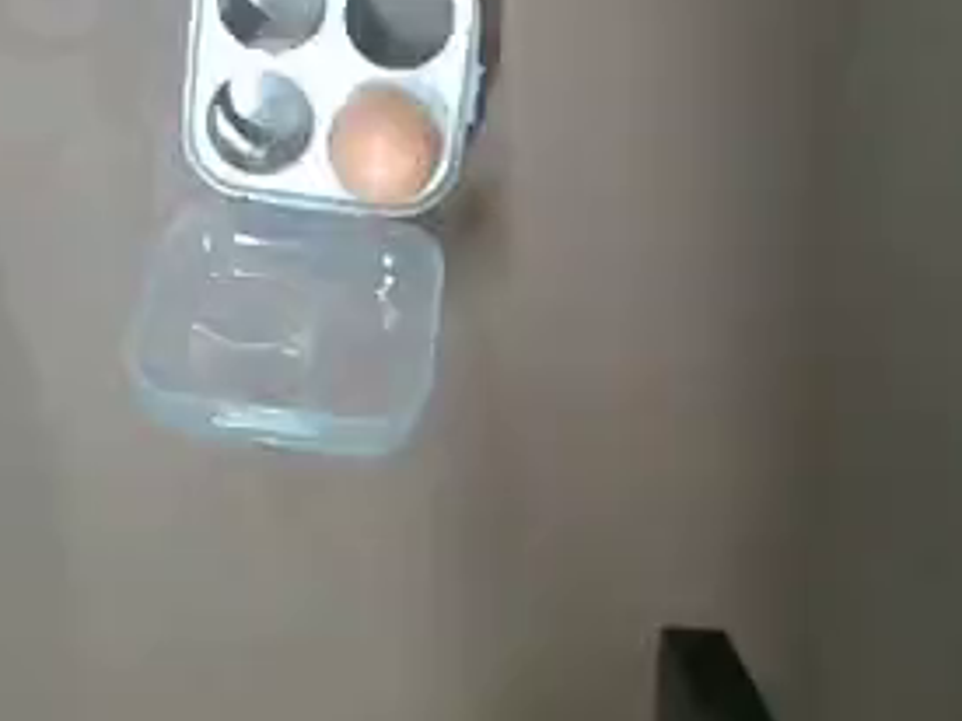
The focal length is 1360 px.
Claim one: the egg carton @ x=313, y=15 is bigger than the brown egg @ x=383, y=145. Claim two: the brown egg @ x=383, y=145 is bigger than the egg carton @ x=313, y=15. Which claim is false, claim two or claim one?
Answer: claim two
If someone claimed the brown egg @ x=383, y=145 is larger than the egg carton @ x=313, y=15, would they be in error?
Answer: yes
